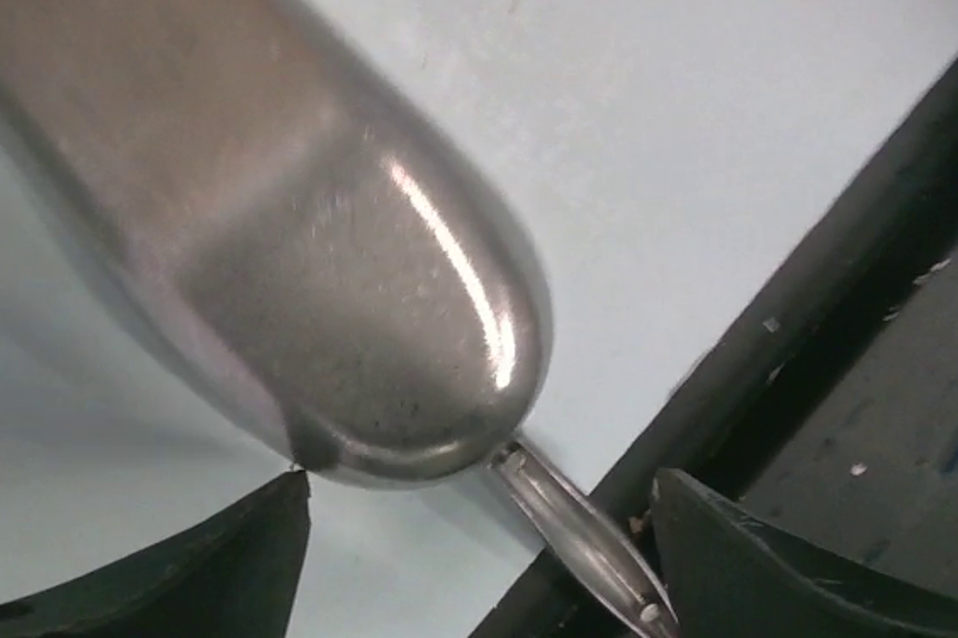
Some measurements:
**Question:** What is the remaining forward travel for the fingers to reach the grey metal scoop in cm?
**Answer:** 1.3 cm

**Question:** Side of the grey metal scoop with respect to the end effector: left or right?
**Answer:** Left

